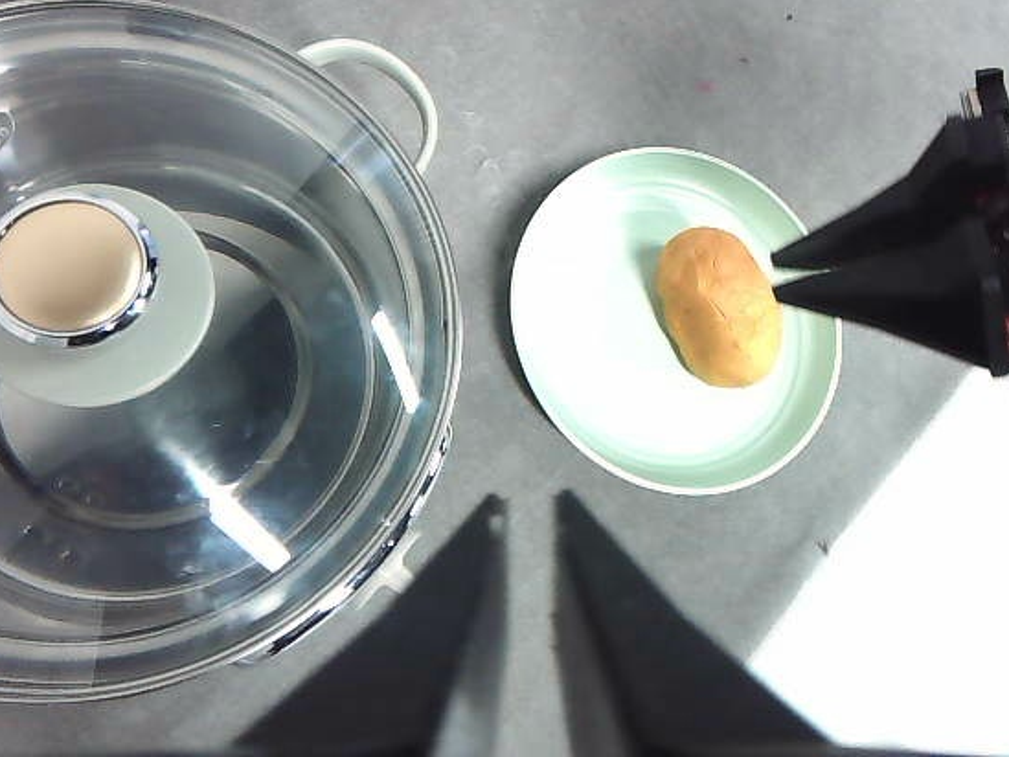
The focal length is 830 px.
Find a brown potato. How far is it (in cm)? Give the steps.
Pixel: (721, 305)
Opposite edges: (687, 230), (750, 382)
Span in the image = √((750 − 687)² + (382 − 230)²) = 165 px
Actual span ≈ 9.3 cm
Depth = focal length × actual span / span in the image = 830 × 9.3 / 165 = 46.8 cm
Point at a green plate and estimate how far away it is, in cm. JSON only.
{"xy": [605, 372], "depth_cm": 48.1}
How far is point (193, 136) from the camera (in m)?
0.360
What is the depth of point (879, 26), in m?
0.597
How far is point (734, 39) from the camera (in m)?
0.562
